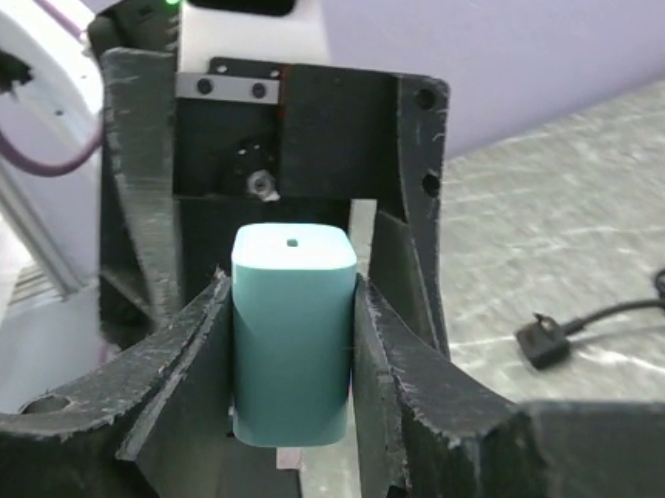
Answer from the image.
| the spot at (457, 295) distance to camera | 60 centimetres |
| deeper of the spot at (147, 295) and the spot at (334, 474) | the spot at (334, 474) |
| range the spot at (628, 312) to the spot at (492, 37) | 43 centimetres |
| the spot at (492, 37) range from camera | 79 centimetres |
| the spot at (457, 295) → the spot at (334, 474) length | 21 centimetres |
